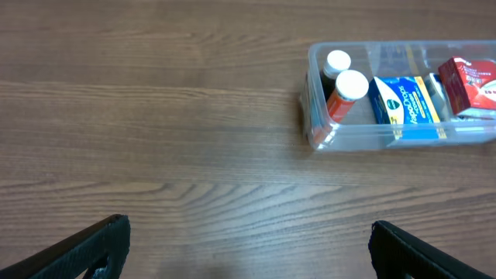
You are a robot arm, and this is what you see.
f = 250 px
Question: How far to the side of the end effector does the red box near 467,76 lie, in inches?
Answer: Maybe 12.2 in to the right.

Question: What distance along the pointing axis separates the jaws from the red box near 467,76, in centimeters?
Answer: About 28.8 cm.

